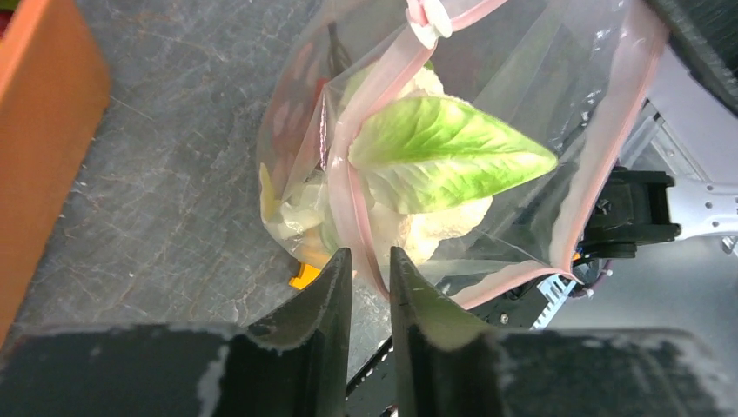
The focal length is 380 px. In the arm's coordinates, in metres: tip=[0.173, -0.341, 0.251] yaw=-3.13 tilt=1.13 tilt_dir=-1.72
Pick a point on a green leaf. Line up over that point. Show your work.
Green leaf: at (444, 156)
Where the gripper would land: (296, 279)
Offset right in the picture ≈ 0.026 m
Offset up in the picture ≈ 0.040 m
Picture right, in the arm's axes = (cos(yaw), sin(yaw)) = (cos(-3.13), sin(-3.13)) = (-1.000, -0.012)
Picture up, in the arm's axes = (-sin(yaw), cos(yaw)) = (0.012, -1.000)
Move = offset right × picture right + offset up × picture up = 0.026 × (-1.000, -0.012) + 0.040 × (0.012, -1.000) = (-0.026, -0.040) m
New position = tip + move = (0.173, -0.341) + (-0.026, -0.040) = (0.147, -0.381) m
Length of the move = √((-0.026)² + (-0.040)²) = 0.048 m
Lined up before the move (within 0.02 m)? 0.048 ≥ 0.02, so no
